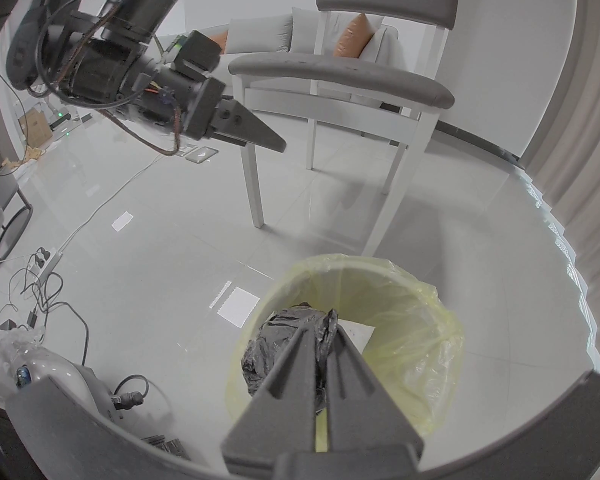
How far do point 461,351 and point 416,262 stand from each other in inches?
15.65

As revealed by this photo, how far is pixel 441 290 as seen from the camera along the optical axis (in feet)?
1.537

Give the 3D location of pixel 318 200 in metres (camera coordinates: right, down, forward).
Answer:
(0.065, -0.141, 0.687)

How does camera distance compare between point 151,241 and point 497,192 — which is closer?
point 151,241

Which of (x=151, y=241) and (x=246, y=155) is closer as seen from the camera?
(x=246, y=155)

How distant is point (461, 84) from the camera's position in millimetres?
946

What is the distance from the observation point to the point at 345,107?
254 mm

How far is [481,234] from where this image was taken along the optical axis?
0.597 m

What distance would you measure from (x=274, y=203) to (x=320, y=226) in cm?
18.4

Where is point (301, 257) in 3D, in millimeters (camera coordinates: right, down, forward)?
(5, 47, 543)

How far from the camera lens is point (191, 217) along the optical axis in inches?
24.43

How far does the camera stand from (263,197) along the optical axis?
0.694m

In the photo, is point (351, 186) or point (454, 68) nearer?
point (351, 186)

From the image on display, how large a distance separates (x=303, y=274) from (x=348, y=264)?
0.059 m

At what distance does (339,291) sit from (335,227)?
14.61 inches

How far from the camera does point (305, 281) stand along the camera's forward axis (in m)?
0.239

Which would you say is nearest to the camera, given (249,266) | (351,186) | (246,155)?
(246,155)

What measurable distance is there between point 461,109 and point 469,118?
107 millimetres

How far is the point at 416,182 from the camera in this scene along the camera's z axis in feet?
2.598

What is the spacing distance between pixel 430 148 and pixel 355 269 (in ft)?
4.238

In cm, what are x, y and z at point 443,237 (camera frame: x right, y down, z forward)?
(50.1, 0.0, 58.7)

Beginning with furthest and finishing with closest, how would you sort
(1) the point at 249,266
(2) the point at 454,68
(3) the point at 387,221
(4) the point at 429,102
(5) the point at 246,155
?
(2) the point at 454,68 > (1) the point at 249,266 > (5) the point at 246,155 > (3) the point at 387,221 > (4) the point at 429,102

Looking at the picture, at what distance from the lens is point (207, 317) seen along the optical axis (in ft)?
1.414
